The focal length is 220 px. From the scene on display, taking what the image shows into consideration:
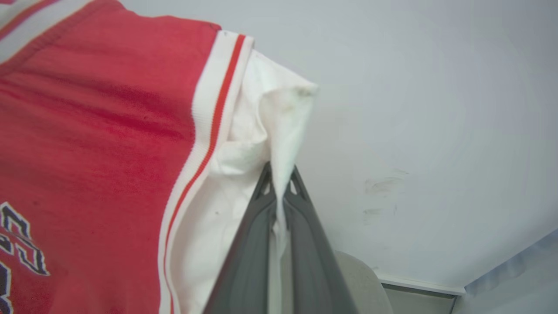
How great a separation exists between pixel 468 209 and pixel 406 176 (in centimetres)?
25.3

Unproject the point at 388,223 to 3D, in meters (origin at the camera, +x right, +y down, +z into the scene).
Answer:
(0.324, 0.203, 0.613)

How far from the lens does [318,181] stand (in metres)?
0.528

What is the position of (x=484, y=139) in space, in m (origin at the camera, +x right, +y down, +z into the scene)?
(0.456, -0.032, 0.449)

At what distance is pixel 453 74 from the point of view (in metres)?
0.377

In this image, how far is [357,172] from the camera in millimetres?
510

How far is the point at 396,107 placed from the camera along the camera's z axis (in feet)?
1.367

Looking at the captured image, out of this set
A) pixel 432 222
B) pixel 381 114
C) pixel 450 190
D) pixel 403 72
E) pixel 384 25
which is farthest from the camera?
pixel 432 222

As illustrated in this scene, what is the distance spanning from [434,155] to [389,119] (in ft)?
0.516

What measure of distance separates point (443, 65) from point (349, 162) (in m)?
0.251

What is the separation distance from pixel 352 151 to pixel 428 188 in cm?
24.3

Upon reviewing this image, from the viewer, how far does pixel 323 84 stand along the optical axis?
0.395 m

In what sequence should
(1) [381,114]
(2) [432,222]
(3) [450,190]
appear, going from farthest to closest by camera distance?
(2) [432,222], (3) [450,190], (1) [381,114]

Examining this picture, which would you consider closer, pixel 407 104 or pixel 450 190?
pixel 407 104

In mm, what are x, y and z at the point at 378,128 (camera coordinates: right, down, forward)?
(211, -55, 444)

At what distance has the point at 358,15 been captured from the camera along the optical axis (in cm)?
33.1

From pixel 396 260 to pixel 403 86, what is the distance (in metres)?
0.624

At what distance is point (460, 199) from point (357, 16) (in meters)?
0.546

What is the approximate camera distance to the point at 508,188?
0.485 meters

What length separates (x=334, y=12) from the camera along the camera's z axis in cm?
33.1

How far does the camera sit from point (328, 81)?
393 millimetres

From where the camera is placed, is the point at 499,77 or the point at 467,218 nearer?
the point at 499,77
